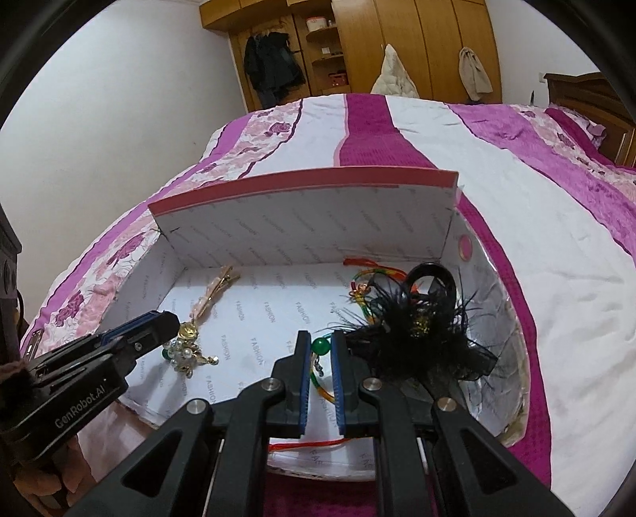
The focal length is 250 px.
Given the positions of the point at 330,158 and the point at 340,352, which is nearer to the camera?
the point at 340,352

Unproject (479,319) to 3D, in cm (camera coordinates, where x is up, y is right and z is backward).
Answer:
(-2.7, 10.1, -12.7)

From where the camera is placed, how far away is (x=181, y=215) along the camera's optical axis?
196 mm

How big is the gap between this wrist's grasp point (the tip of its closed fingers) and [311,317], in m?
0.04

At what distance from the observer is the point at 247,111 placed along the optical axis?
2.55m

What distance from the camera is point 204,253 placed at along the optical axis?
0.23 m

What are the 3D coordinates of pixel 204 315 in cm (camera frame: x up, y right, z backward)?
(-3.3, -9.6, -18.9)

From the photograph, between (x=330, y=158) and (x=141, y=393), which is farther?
(x=330, y=158)

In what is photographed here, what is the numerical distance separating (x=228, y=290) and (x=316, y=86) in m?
2.95

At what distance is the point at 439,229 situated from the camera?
16.8cm

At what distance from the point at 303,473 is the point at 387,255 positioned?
0.569ft

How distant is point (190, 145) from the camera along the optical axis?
1.79 metres

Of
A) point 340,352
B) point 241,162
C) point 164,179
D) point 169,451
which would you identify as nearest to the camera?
point 169,451

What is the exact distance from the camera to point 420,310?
4.06 inches

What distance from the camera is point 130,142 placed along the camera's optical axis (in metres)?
1.17

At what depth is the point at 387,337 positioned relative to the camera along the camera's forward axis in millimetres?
106

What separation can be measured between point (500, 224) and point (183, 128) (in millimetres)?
2377

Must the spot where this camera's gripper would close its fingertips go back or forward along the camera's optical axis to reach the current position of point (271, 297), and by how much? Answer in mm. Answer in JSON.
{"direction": "forward", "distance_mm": 63}

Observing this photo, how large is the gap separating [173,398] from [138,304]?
0.10 m

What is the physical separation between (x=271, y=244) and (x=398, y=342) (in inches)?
5.72

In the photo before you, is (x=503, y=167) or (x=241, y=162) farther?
(x=241, y=162)

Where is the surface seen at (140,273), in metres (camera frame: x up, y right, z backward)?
(0.002, -0.168, -0.187)

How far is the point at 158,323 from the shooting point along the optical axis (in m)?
0.13

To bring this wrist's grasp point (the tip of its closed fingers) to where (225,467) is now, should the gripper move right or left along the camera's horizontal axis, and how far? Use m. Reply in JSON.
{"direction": "left", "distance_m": 0.023}

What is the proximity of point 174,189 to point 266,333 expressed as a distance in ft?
2.00

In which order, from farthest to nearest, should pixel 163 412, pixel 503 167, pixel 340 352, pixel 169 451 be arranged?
pixel 503 167 → pixel 163 412 → pixel 340 352 → pixel 169 451

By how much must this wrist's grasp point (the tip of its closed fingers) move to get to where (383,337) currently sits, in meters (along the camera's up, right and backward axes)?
(0.009, 0.029, 0.022)
